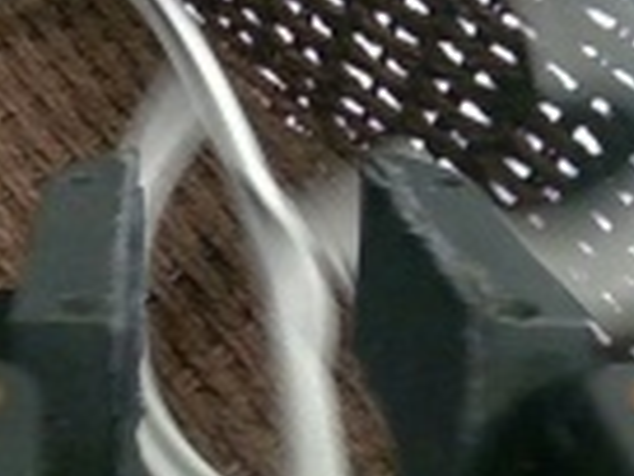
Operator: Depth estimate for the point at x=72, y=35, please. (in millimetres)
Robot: About 318 mm.
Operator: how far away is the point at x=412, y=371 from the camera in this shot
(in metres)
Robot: About 0.093 m.
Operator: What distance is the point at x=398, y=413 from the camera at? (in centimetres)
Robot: About 9.6 cm.
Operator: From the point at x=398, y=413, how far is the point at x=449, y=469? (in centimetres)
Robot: About 1.1 cm.
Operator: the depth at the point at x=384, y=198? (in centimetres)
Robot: About 10.0 cm.
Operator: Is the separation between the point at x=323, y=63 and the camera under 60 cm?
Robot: Yes.
